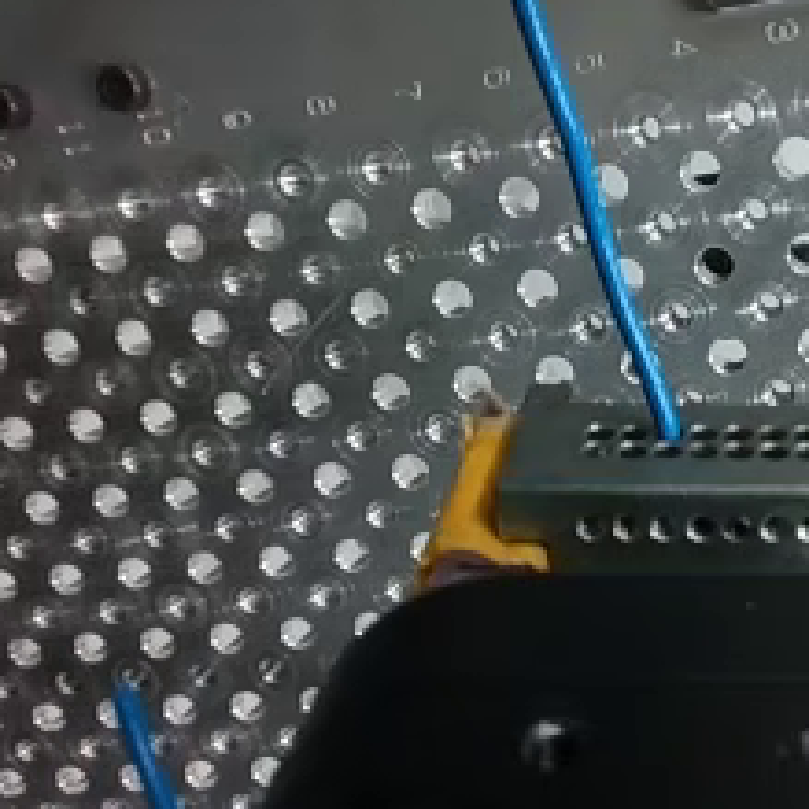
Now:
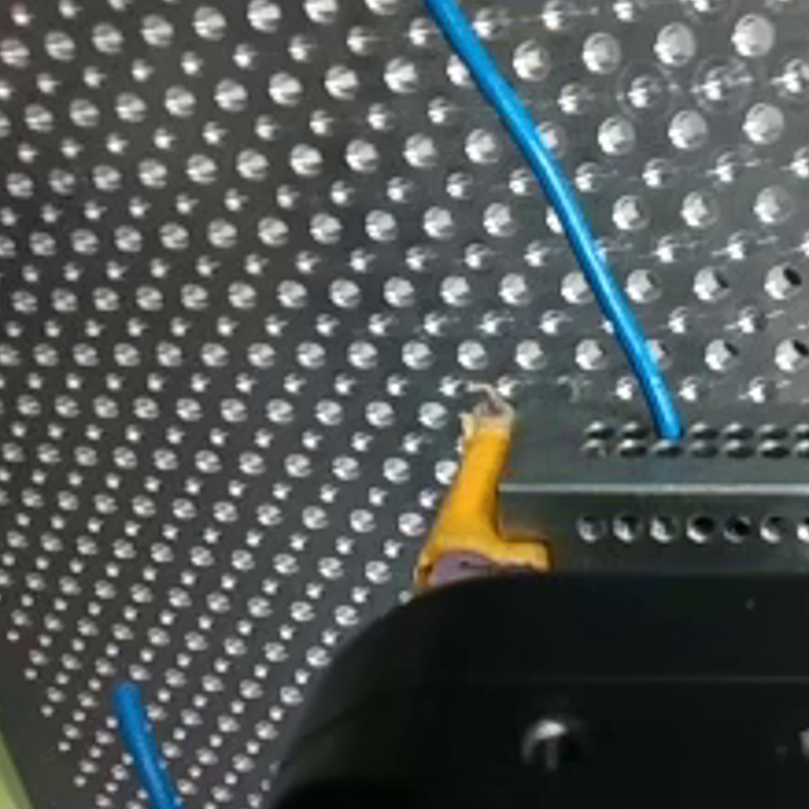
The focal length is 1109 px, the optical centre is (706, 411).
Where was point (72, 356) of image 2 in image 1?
out of view
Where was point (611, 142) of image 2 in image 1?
out of view
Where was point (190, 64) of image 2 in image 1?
out of view
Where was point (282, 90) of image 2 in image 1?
out of view
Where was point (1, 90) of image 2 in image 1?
out of view
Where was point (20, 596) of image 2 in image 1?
out of view
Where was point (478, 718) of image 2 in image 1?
on the gripper
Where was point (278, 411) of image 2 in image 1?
out of view
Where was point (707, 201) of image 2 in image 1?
out of view
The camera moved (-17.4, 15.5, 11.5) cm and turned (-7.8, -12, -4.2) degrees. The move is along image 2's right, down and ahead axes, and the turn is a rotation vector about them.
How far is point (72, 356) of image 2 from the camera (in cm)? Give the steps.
Match in image 1: out of view, so can't triangulate
Depth by eye ≈ 39.6 cm
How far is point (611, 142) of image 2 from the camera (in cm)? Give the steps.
Match in image 1: out of view, so can't triangulate
Depth by eye ≈ 28.7 cm
